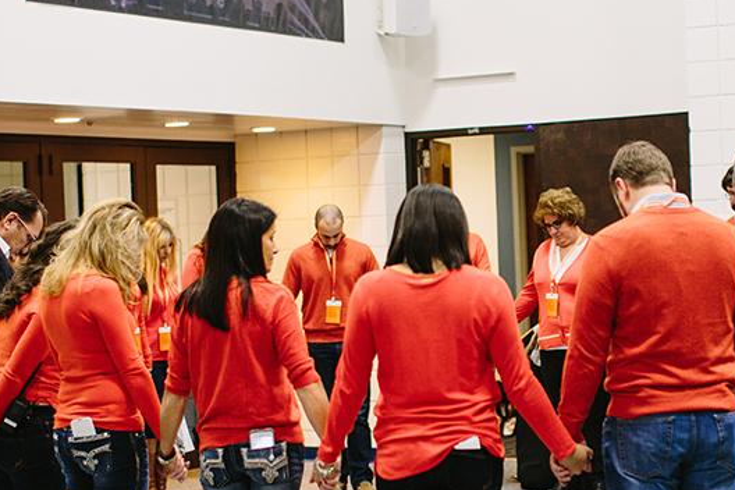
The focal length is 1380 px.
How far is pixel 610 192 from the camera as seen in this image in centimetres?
866

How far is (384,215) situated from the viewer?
9189 millimetres

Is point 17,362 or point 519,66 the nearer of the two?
point 17,362

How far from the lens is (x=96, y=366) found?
14.5ft

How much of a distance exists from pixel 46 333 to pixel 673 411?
2.02 meters

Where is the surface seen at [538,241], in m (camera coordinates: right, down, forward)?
(1.43, -0.03, 11.59)

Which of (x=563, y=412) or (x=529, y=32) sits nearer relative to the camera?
(x=563, y=412)

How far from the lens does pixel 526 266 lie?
11632mm

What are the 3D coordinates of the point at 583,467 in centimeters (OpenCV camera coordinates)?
(62, 64, 396)

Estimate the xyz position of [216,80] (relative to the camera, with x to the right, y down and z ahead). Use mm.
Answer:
(-869, -951, 8051)

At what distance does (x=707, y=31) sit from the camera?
8102 millimetres

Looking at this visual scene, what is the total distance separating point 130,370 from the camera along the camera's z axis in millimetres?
4364

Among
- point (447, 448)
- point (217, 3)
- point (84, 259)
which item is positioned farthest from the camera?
point (217, 3)

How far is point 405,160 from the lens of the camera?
9.44 metres

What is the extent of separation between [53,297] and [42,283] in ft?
0.30

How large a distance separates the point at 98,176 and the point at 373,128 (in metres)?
1.81

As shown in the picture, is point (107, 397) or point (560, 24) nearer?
point (107, 397)

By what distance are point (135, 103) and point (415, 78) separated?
2.41 metres

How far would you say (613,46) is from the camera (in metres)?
8.70

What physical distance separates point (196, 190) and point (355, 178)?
109cm

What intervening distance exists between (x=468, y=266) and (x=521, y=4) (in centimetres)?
541

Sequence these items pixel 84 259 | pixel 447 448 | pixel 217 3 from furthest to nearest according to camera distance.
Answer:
pixel 217 3
pixel 84 259
pixel 447 448

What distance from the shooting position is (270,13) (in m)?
8.39
